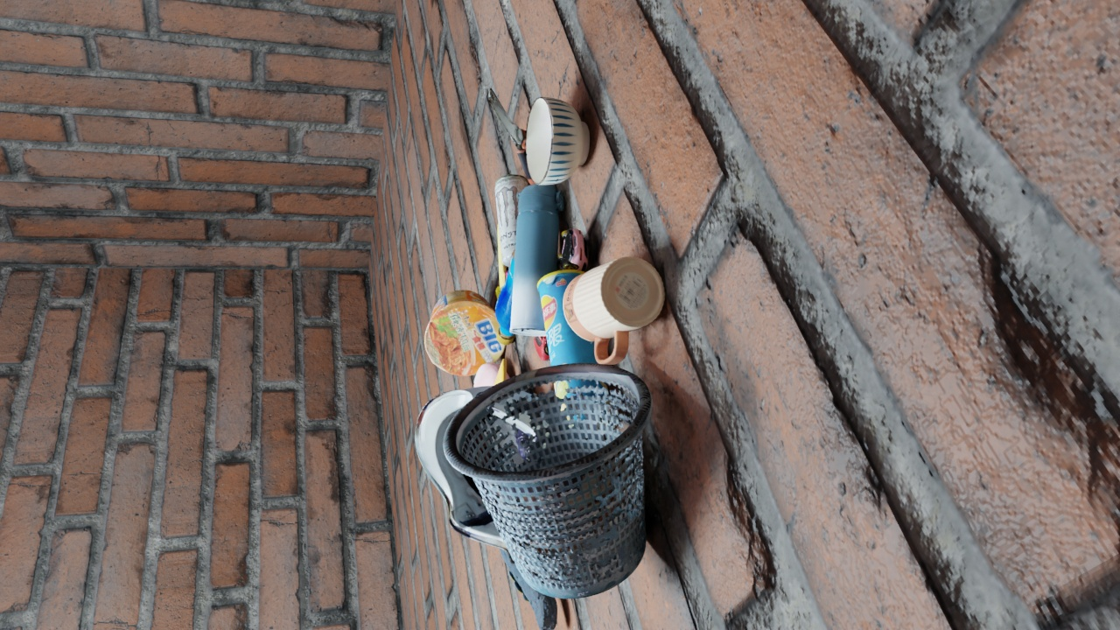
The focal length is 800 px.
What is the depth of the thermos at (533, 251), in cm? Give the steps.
Edge pixels: (541, 185), (530, 336)
Physical span across the view ≈ 22.0 cm
Span in the image = √((541 - 530)² + (336 - 185)²) = 151 px
Depth = focal length · physical span / span in the image = 800 · 22.0 / 151 = 116.6 cm
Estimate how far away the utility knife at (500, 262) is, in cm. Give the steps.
Edge pixels: (497, 227), (500, 290)
Physical span across the view ≈ 11.6 cm
Span in the image = √((500 - 497)² + (290 - 227)²) = 63 px
Depth = focal length · physical span / span in the image = 800 · 11.6 / 63 = 147.3 cm
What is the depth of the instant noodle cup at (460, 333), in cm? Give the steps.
Edge pixels: (465, 290), (465, 376)
Physical span across the view ≈ 16.3 cm
Span in the image = 376 - 290 = 86 px
Depth = focal length · physical span / span in the image = 800 · 16.3 / 86 = 151.6 cm
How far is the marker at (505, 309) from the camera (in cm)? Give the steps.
Edge pixels: (505, 282), (508, 343)
Physical span across the view ≈ 11.1 cm
Span in the image = √((508 - 505)² + (343 - 282)²) = 61 px
Depth = focal length · physical span / span in the image = 800 · 11.1 / 61 = 145.6 cm
